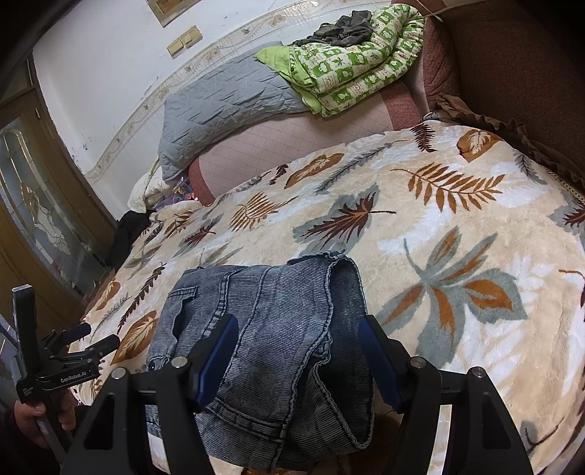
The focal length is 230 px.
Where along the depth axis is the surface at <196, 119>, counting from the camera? Around 578 millimeters
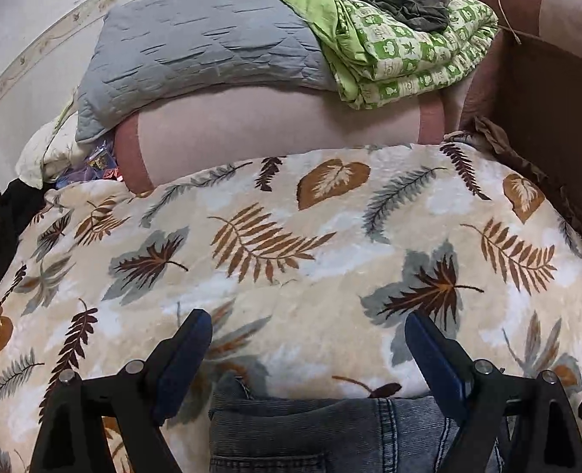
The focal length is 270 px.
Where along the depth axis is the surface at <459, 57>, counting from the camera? Around 396 millimeters
